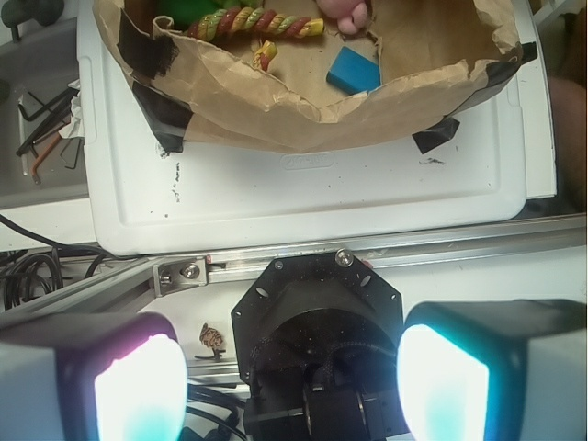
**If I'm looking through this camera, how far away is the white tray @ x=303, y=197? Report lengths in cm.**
around 30.0 cm

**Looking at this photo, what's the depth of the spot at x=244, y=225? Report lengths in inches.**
around 12.0 in

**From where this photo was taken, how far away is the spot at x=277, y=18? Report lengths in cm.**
around 24.8 cm

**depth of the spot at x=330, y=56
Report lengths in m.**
around 0.269 m

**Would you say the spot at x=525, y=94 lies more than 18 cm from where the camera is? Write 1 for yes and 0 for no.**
1

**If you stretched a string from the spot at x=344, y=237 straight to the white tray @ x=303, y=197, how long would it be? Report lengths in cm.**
around 5.8 cm

